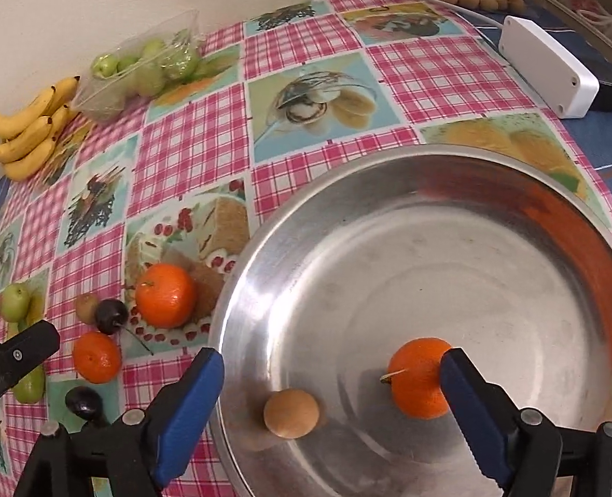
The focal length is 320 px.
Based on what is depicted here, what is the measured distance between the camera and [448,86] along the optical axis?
0.731 feet

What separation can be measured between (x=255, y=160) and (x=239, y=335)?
0.13 metres

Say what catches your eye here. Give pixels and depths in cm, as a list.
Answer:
- steel bowl (485, 201): 16.2 cm
- small brown fruit (291, 414): 13.5 cm
- white box (546, 64): 17.5 cm

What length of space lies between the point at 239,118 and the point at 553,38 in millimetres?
298

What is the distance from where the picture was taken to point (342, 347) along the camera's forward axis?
16.0cm

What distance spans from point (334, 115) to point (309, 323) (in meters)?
0.16

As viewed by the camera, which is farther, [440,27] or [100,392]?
[440,27]

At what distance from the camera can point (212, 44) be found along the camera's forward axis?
1.184 feet

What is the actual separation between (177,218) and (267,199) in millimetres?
73

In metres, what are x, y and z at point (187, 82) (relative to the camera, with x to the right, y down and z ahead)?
(-0.142, -0.196, 0.319)

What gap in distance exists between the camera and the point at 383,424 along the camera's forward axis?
13.8 cm

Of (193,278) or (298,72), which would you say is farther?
(298,72)

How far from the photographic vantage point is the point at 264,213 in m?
0.21

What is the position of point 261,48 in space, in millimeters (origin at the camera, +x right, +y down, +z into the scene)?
(-56, -233, 314)

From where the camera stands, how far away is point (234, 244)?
0.20 meters

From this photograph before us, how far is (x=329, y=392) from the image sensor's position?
0.496 ft

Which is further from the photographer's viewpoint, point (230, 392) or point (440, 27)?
point (440, 27)

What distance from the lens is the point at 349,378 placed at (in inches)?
5.99
